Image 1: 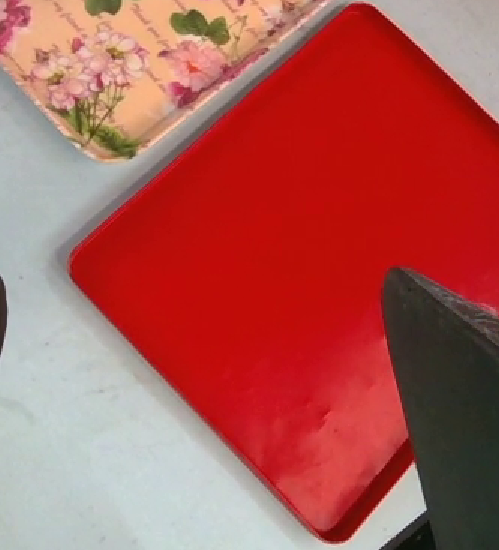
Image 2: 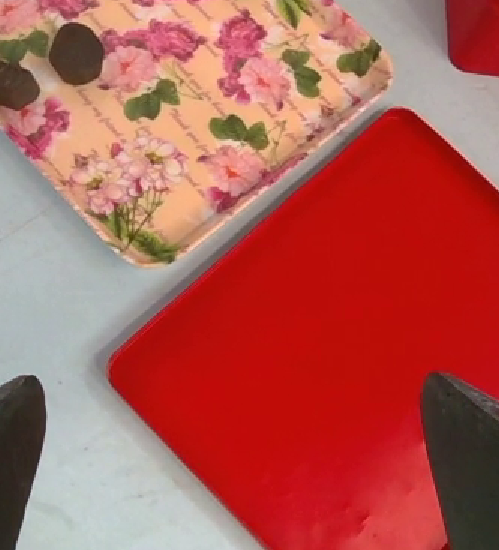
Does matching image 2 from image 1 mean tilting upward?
Yes
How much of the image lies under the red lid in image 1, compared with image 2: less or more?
More
